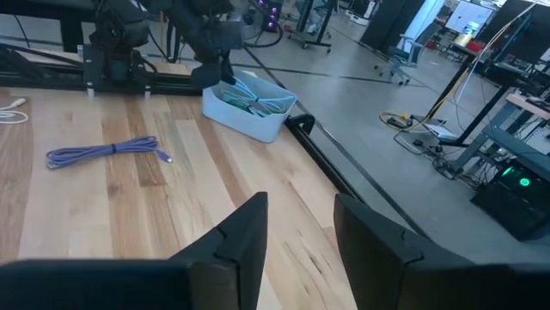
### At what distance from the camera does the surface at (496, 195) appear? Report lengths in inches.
95 inches

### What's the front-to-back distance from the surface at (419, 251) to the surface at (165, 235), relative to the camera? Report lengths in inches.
12 inches

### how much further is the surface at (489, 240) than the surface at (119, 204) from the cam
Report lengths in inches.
70 inches

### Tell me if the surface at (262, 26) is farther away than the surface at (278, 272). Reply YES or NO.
YES

